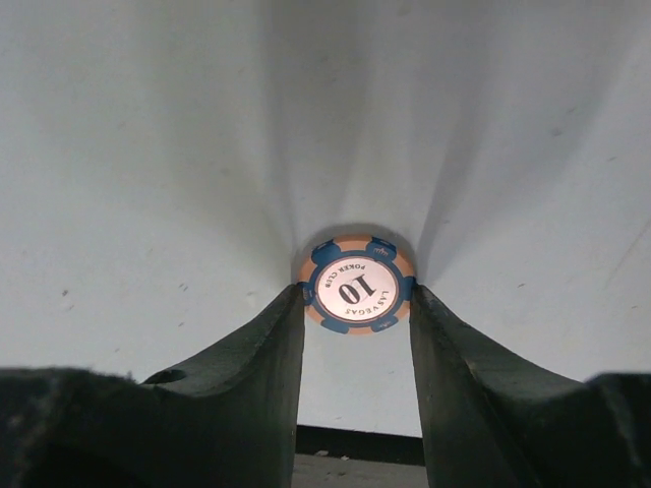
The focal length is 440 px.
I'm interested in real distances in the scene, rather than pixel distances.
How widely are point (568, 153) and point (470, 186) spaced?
1.16 inches

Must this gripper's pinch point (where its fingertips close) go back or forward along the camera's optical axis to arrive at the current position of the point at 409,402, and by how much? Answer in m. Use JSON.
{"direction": "forward", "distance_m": 0.033}

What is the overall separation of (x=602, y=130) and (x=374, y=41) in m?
0.07

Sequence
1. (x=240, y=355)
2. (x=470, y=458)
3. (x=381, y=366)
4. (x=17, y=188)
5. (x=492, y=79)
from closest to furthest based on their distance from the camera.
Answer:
1. (x=470, y=458)
2. (x=240, y=355)
3. (x=492, y=79)
4. (x=17, y=188)
5. (x=381, y=366)

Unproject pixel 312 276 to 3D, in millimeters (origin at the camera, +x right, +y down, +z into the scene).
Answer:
(-4, 10, 143)

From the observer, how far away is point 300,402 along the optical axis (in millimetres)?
184

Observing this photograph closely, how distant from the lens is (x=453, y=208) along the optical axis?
13.3cm

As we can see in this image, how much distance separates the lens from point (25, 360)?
17.5 centimetres

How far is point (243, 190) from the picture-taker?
0.13 m

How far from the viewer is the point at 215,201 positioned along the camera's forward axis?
13.5 centimetres

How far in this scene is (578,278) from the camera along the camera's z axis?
145 mm

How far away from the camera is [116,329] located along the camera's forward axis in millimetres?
165

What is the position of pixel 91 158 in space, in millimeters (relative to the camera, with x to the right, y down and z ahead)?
(-67, -25, 130)

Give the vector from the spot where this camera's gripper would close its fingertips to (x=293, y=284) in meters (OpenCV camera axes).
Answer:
(-0.022, -0.004, 0.001)

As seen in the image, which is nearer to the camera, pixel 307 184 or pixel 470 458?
pixel 470 458

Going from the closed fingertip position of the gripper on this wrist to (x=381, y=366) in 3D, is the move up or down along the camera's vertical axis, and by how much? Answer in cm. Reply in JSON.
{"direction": "down", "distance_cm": 3.1}

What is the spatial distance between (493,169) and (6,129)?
0.451ft

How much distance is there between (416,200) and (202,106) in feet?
0.22

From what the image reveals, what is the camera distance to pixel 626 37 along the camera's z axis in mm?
105

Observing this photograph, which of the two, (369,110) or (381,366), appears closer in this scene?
(369,110)

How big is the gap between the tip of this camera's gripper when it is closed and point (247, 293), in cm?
3.8

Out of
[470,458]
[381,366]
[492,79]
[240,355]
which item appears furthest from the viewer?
[381,366]

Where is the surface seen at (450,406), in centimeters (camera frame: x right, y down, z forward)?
(2.3, 3.0, 7.8)

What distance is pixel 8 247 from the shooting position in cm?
14.7

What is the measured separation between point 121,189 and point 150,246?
20 mm

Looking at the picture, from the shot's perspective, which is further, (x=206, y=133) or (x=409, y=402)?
(x=409, y=402)

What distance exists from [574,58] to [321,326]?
0.12 m
